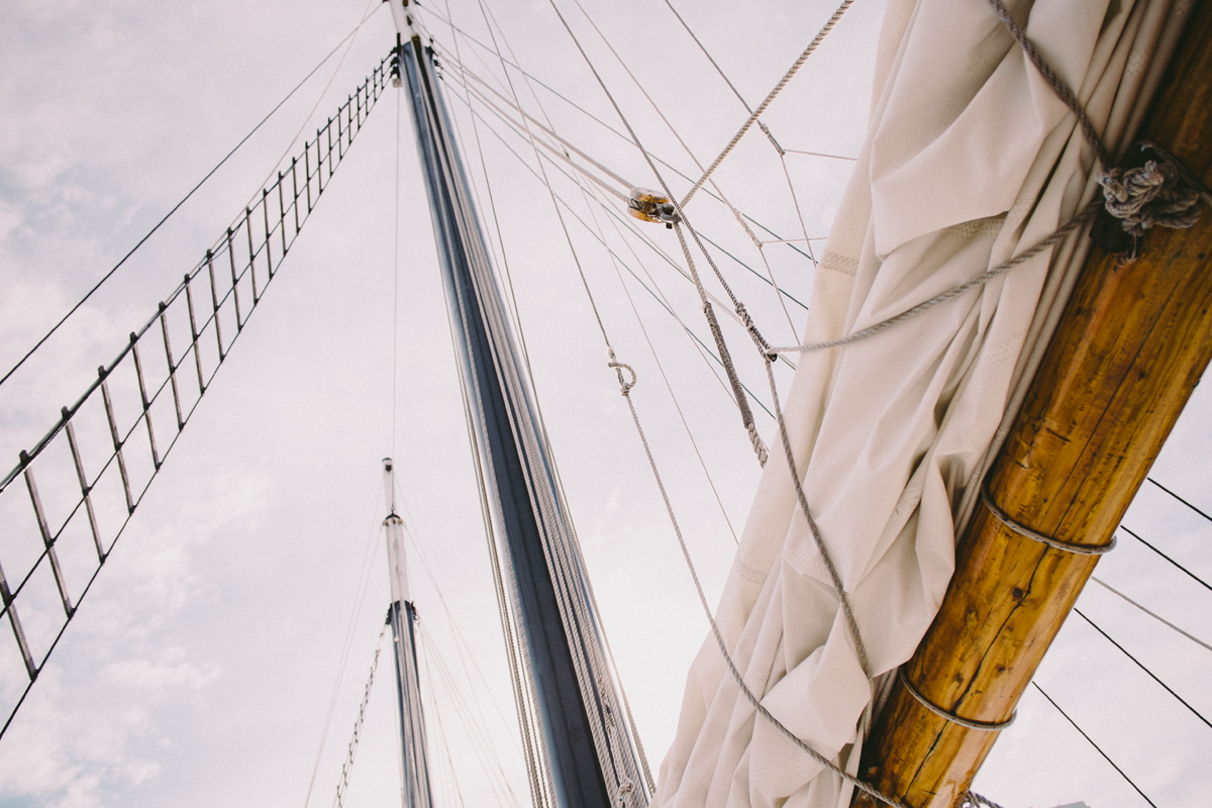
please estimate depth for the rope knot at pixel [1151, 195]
roughly 994 mm
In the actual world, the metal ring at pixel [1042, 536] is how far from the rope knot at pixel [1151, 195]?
roughly 568 mm
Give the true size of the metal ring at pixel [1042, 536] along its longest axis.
roughly 241 mm
